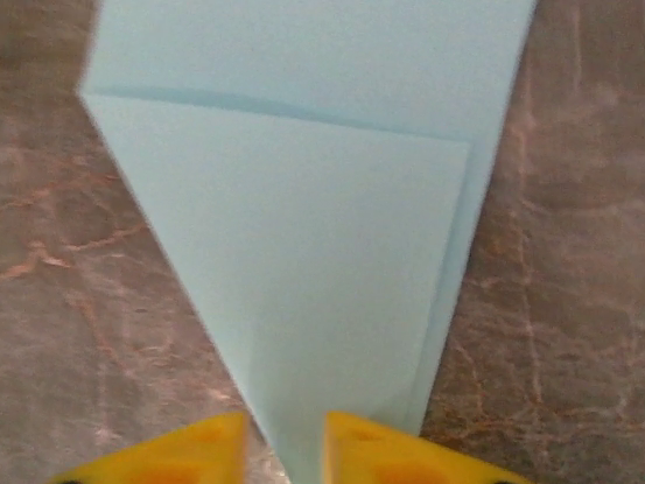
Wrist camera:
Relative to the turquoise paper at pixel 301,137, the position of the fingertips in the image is lower.
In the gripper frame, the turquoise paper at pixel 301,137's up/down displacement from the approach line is 5.4 centimeters up.
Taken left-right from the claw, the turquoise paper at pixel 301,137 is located 0.3 centimeters to the right.
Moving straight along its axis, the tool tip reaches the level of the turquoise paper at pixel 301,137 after 2.9 centimeters.
